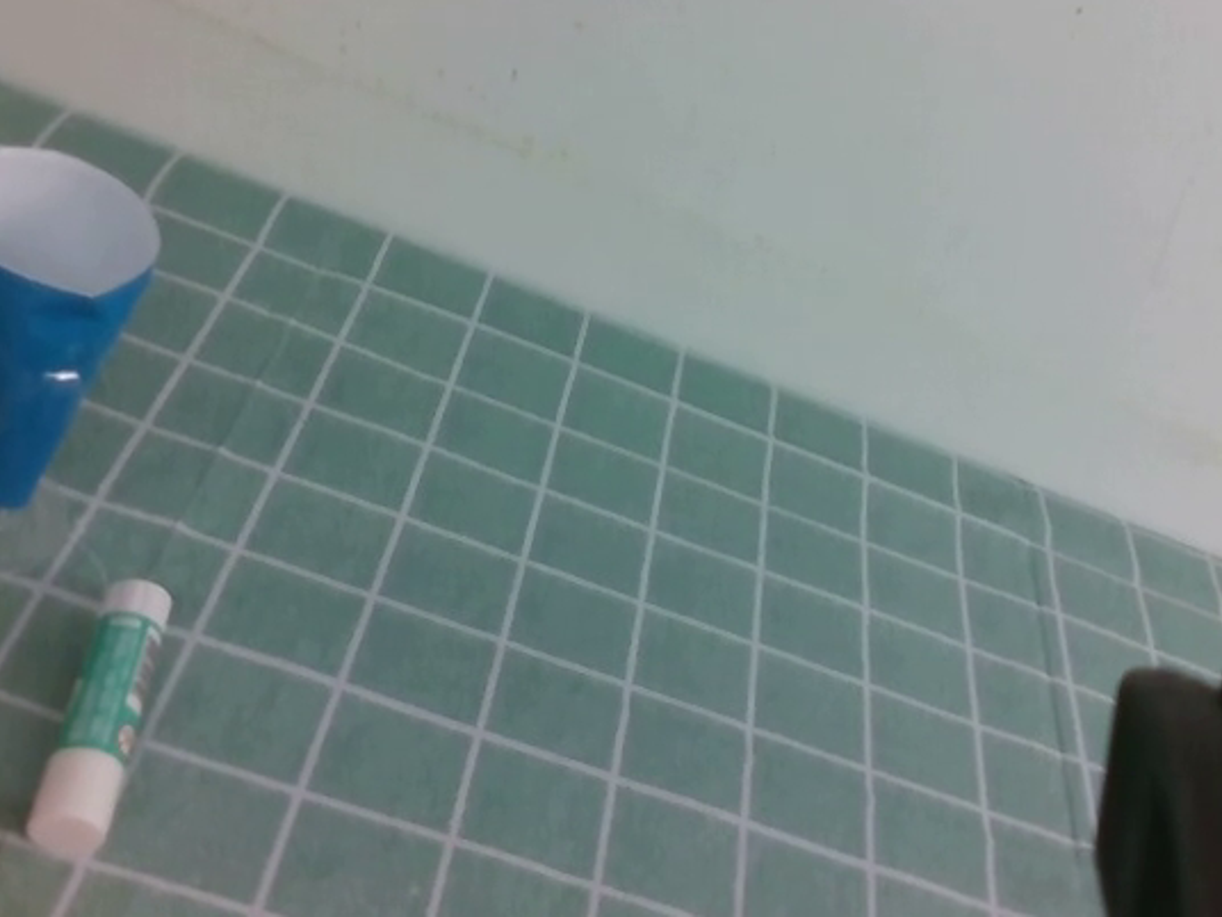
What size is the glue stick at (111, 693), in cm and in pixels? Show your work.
Physical size: about 8.5 cm
Edges: (58, 853), (148, 583)
Size in the image = sqrt((148 - 58)^2 + (853 - 583)^2) = 285 px
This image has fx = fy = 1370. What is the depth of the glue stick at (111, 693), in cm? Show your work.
Depth = focal length * physical size / size in the image = 1370 * 8.5 / 285 = 40.9 cm
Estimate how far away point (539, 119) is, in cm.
61.0
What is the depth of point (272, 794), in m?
0.42
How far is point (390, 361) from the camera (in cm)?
58.3
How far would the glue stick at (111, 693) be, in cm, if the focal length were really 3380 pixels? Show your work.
Depth = focal length * physical size / size in the image = 3380 * 8.5 / 285 = 100.8 cm
